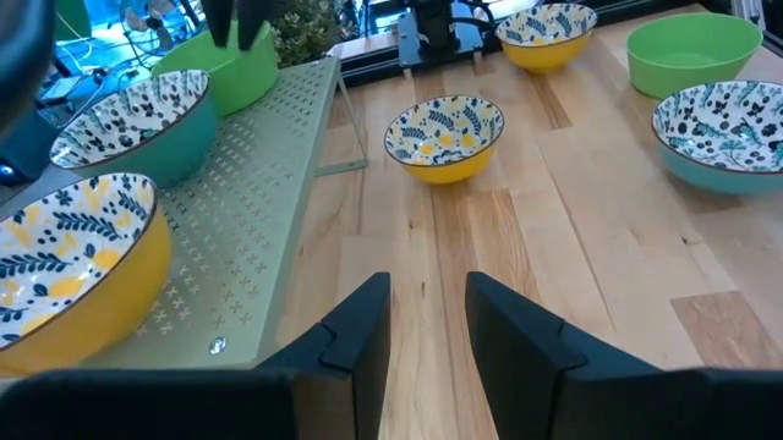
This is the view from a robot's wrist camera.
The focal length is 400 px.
Prompt: Q: Based on the wrist camera image, which vertical direction must the end effector shift to point directly at the patterned bowl near (120, 127)?
Response: up

Prompt: Robot self-check: advance 100 millimeters in gripper direction; still short of the patterned bowl near (120, 127)? Yes or no?
Response: yes

Prompt: Can you confirm the patterned bowl near (120, 127) lies to the right of the end effector? Yes or no?
Response: no

